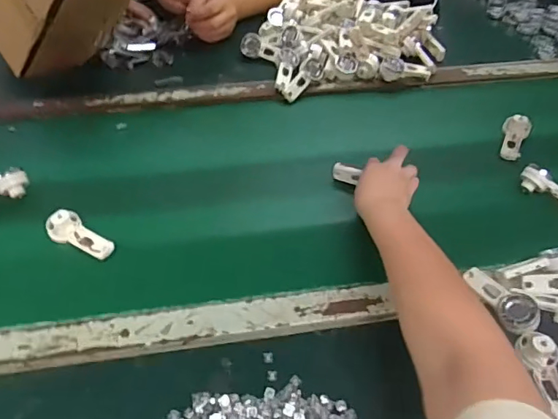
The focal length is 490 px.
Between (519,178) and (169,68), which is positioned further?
(169,68)

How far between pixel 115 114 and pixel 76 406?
0.478 m

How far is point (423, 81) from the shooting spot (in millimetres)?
855

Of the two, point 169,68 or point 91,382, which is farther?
point 169,68

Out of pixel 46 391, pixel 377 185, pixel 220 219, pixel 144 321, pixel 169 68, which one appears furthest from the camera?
pixel 169 68

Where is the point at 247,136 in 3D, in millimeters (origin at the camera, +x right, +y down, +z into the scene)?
(-51, -118, 804)

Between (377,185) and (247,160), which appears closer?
(377,185)

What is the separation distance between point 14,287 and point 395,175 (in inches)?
22.26

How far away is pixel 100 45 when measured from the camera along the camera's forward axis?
2.762 feet

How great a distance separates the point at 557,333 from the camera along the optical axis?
0.496 meters

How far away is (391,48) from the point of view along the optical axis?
34.36 inches

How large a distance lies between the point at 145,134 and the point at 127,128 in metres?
0.030

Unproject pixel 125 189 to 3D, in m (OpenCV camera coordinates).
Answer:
(-0.244, -0.032, 0.788)

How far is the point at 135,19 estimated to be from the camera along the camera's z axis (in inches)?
37.31

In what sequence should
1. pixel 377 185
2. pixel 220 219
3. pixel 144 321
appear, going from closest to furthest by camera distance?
pixel 144 321, pixel 377 185, pixel 220 219

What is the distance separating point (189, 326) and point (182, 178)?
319 mm

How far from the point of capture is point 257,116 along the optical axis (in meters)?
0.818

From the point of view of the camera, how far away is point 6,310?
717 millimetres

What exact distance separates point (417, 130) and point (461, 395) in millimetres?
497

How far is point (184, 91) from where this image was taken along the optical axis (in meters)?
0.831

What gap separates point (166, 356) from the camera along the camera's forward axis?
51.0 cm

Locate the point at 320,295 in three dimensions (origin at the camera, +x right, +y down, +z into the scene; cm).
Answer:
(4.8, 9.9, 55.9)

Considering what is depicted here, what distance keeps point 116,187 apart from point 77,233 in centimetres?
18.2
